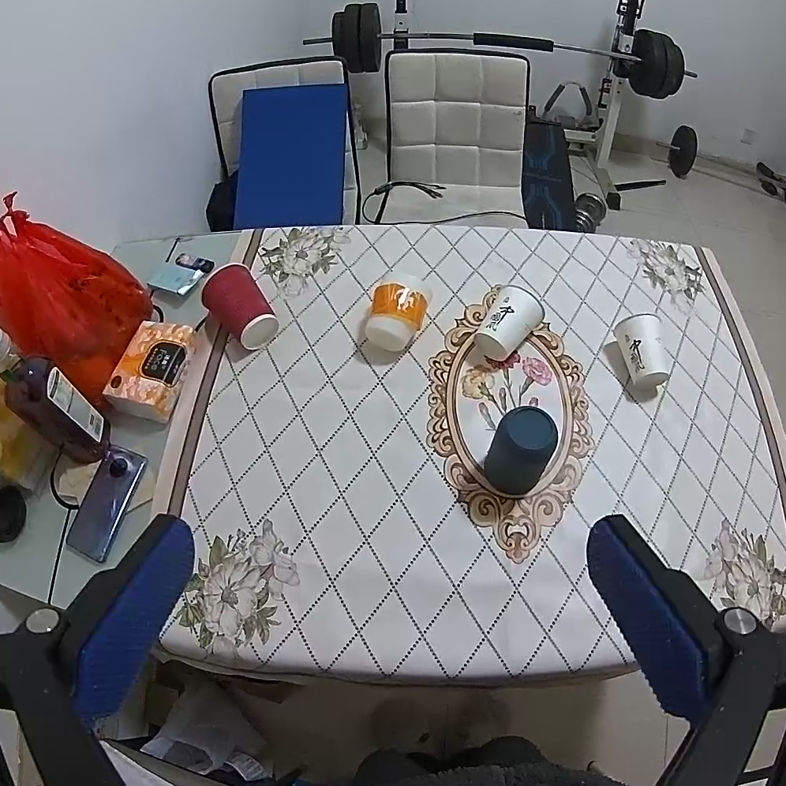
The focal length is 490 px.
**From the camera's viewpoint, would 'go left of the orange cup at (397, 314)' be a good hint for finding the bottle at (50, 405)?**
Yes

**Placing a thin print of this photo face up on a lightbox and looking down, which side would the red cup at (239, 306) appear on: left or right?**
Left

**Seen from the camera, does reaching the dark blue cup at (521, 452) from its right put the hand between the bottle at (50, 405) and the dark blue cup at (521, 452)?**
No

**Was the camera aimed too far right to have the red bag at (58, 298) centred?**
Yes

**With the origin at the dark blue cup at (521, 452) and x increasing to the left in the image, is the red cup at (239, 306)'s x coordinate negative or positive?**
Positive

